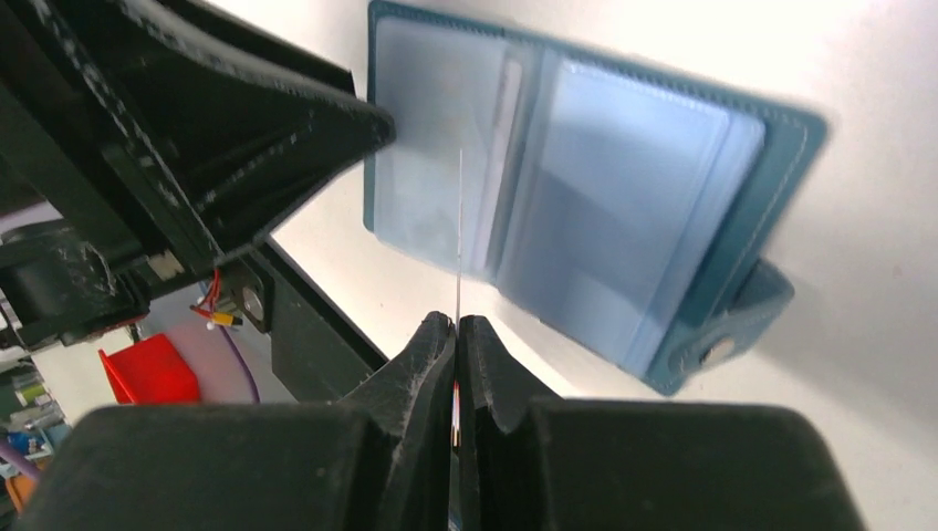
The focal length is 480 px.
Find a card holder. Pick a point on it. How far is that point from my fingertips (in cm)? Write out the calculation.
Where the fingertips would meet: at (457, 322), depth ≈ 14.9 cm
Card holder: at (633, 166), depth ≈ 14.7 cm
Ahead = object depth - fingertip depth = 14.7 - 14.9 = -0.2 cm
Right of the fingertips ≈ 5.4 cm
Down from the fingertips ≈ -4.8 cm
Total distance = sqrt(ahead^2 + right^2 + down^2) = sqrt((-0.2)^2 + 5.4^2 + (-4.8)^2) = 7.2 cm
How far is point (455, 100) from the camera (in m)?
0.18
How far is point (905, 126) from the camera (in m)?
0.11
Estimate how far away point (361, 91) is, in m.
0.23
